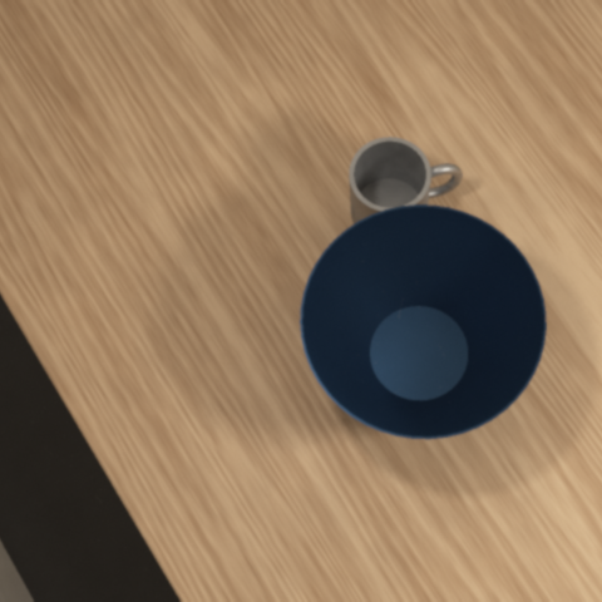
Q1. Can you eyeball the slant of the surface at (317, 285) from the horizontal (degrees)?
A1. 71°

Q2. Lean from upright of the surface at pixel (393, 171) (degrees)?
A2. 0°

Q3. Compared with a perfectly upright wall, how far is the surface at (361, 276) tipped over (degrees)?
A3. 31°

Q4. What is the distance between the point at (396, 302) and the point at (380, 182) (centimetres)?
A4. 12.7 cm

